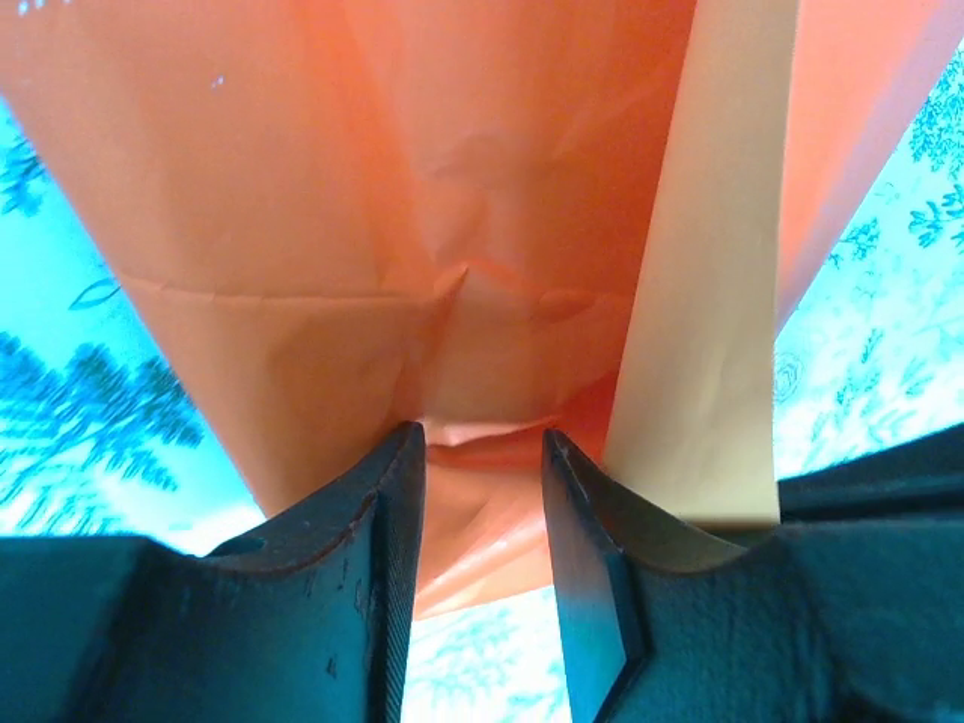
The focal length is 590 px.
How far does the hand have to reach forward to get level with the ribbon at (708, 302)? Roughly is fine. approx. 1 cm
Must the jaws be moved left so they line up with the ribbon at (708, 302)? no
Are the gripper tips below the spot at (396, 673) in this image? no
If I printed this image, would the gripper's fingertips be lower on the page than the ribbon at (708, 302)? yes
